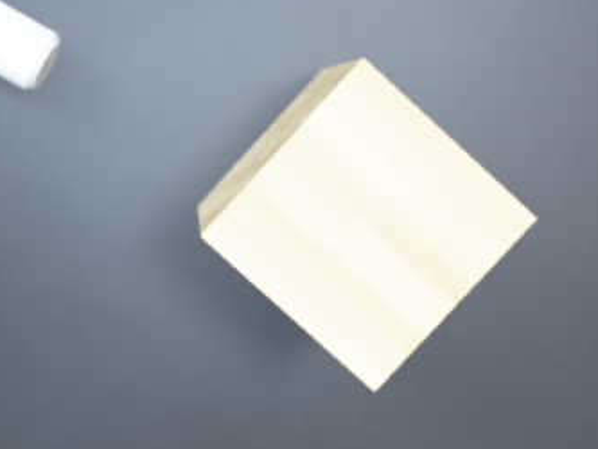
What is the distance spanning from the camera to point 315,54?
136mm

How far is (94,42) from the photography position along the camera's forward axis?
0.428ft

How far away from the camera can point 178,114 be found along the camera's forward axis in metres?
0.13

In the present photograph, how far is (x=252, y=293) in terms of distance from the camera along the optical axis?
0.462ft

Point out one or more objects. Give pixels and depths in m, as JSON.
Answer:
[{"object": "block", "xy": [361, 218], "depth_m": 0.108}]

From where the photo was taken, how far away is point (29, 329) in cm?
13.6

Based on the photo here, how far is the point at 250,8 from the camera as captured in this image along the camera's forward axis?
13.3 centimetres

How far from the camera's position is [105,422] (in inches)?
5.53

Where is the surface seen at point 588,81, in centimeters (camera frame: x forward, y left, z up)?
(14.4, -5.0, 2.5)

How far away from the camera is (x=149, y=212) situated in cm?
13.6

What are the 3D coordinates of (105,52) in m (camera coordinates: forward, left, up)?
(0.131, 0.033, 0.029)
